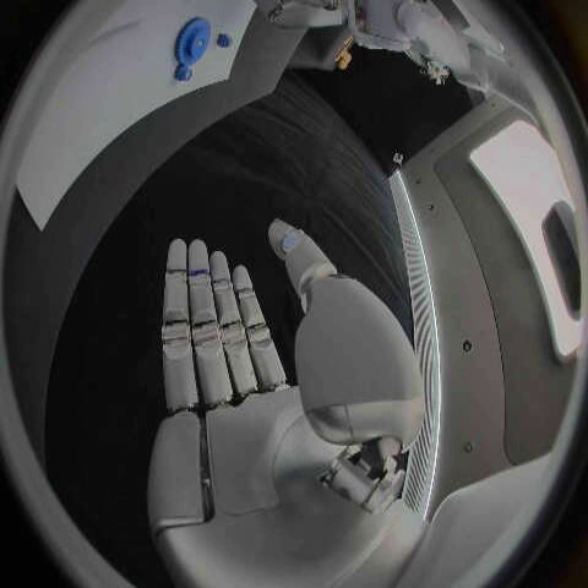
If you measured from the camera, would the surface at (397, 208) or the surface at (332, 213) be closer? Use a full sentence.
Between the surface at (332, 213) and the surface at (397, 208), the nearer to the camera turns out to be the surface at (332, 213).

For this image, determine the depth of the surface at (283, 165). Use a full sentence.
The z-distance from the camera to the surface at (283, 165) is 85.9 cm.

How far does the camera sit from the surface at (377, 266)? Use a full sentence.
The scene depth at the surface at (377, 266) is 121.1 cm.

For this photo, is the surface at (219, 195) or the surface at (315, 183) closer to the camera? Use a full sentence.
From the camera's viewpoint, the closer of the surface at (219, 195) and the surface at (315, 183) is the surface at (219, 195).

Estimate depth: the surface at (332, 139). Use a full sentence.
The surface at (332, 139) has a depth from the camera of 132.9 cm.

